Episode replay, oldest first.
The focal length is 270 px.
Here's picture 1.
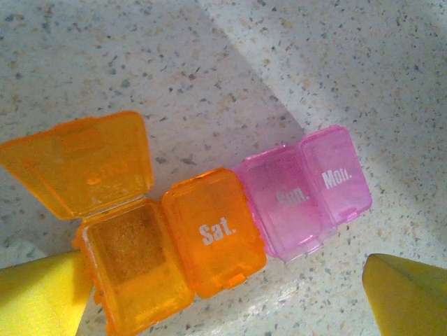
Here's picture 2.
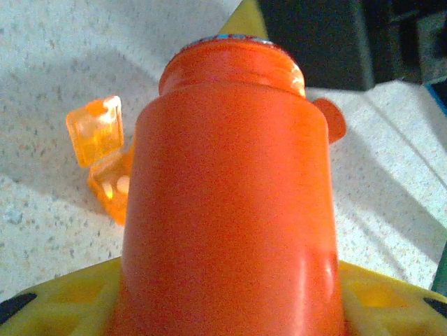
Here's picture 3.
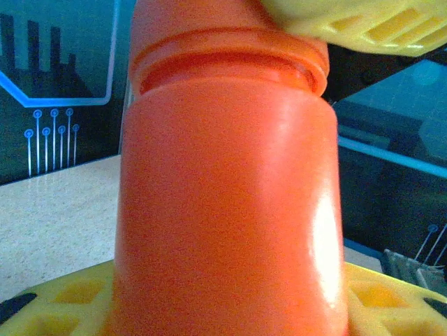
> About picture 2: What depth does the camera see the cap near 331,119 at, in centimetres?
30.5
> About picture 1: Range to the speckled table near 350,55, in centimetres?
15.6
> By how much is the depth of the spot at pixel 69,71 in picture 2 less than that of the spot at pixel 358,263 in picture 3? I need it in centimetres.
35.6
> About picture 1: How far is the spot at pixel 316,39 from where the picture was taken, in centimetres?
15.0
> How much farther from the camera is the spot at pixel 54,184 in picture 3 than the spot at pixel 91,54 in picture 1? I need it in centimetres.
44.1
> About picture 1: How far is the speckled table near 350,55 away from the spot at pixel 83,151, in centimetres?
15.2
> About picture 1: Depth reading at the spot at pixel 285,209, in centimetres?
10.3
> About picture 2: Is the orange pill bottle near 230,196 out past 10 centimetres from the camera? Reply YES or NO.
NO
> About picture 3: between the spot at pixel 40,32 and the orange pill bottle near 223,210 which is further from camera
spot at pixel 40,32
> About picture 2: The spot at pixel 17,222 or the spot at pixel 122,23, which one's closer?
spot at pixel 17,222
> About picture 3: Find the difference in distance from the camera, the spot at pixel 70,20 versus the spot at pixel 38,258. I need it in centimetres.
18.2
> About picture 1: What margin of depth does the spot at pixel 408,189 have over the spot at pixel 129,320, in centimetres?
7.7
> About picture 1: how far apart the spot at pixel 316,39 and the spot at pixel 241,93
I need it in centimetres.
5.9
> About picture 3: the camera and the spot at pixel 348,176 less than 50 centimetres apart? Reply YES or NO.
NO
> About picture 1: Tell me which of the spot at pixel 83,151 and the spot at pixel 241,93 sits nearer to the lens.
spot at pixel 83,151
